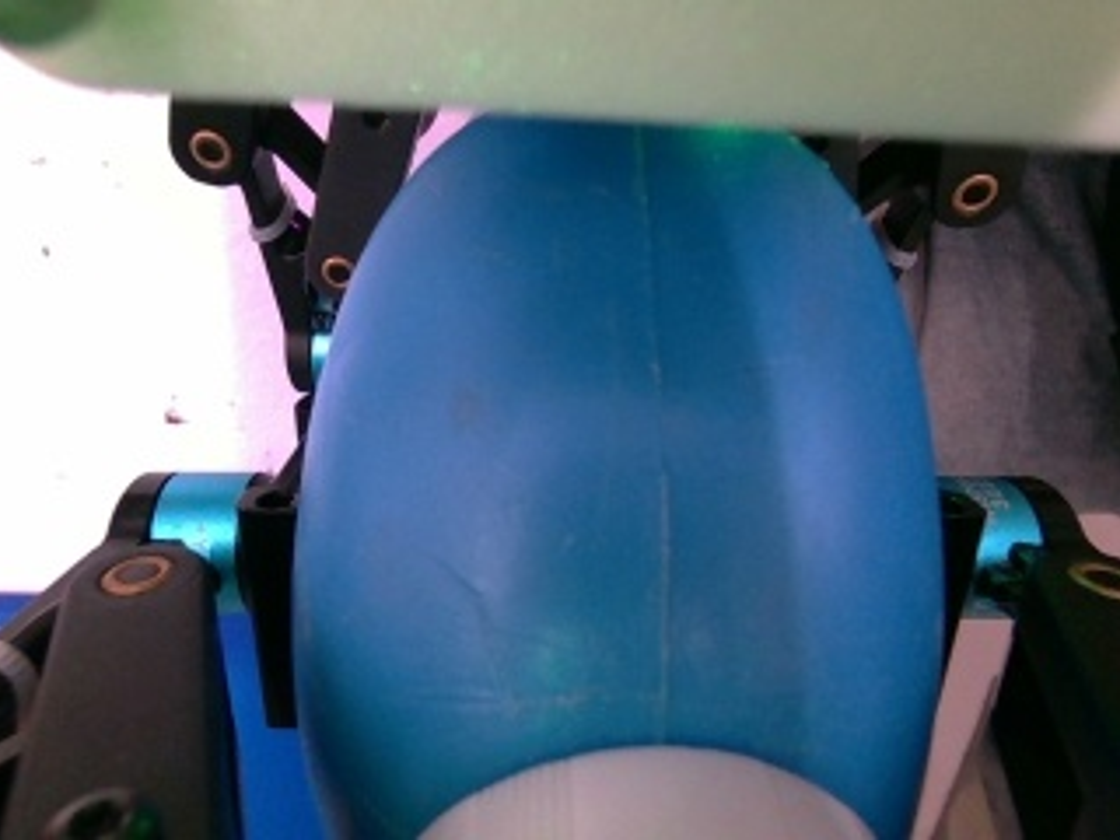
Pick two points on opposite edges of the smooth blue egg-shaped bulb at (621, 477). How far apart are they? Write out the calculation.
Physical size ≈ 5.7 cm
Opposite edges: (306, 477), (932, 477)
Size in the image = 932 - 306 = 626 px
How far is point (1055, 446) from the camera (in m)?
0.373
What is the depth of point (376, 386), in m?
0.069
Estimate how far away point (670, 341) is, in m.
0.065
